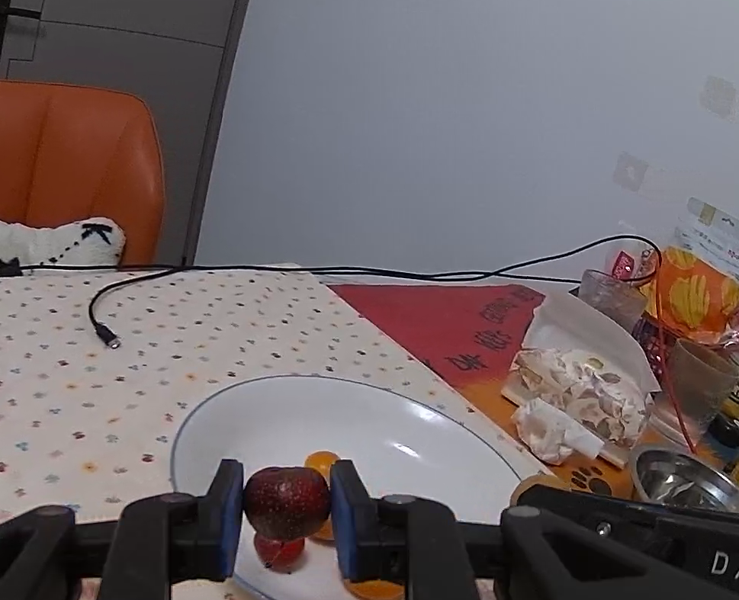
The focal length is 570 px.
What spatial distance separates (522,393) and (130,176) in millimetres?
627

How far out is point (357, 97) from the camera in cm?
128.0

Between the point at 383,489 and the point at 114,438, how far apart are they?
0.164 meters

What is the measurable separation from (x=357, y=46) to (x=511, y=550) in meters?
1.347

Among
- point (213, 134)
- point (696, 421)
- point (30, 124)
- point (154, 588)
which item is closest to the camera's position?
point (154, 588)

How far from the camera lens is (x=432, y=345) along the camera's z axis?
0.581 metres

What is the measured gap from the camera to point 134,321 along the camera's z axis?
0.444 metres

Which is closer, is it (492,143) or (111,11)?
(492,143)

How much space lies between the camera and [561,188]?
36.28 inches

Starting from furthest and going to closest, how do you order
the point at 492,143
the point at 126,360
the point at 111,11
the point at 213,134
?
the point at 213,134
the point at 111,11
the point at 492,143
the point at 126,360

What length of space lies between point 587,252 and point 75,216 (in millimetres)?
819

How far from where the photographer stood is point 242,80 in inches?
64.73

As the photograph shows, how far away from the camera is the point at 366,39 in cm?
124.9

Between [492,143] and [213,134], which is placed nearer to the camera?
[492,143]

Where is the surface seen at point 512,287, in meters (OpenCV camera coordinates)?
(0.233, -0.023, 0.904)

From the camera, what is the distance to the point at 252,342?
0.469 metres

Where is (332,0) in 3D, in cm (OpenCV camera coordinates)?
(-7.2, -77.7, 132.8)

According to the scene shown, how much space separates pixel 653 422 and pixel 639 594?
515mm

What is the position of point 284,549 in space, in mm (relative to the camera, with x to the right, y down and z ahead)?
(-37, 115, 242)

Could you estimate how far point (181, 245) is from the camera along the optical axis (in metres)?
1.854

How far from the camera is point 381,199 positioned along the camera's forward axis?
1.240m

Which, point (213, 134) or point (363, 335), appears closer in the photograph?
point (363, 335)

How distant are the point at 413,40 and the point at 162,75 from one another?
0.835m
